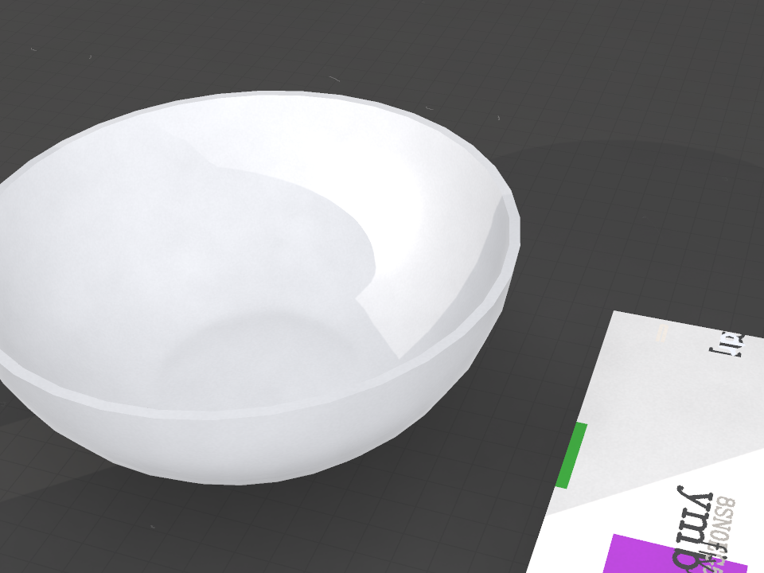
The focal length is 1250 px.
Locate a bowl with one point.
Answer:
(249,281)

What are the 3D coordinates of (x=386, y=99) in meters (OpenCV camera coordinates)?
(0.002, -0.079, 0.530)

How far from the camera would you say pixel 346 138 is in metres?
0.414

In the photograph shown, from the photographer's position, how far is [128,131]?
40.5 cm

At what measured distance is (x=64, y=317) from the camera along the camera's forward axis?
1.262 ft

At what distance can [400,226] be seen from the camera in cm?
40.8

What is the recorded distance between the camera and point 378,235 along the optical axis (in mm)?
412

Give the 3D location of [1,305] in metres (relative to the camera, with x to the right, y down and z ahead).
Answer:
(-0.109, 0.005, 0.360)

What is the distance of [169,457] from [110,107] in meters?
0.264

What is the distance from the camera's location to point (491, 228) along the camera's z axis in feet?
1.215

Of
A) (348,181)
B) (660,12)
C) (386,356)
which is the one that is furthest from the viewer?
(660,12)

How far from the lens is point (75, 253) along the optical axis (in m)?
0.396

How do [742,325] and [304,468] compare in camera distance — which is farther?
[742,325]

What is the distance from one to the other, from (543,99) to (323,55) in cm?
10.5

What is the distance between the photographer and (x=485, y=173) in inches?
14.70

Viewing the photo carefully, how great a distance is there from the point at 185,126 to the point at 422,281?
0.095 m

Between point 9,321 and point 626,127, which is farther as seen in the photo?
point 626,127

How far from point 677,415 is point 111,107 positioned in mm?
300
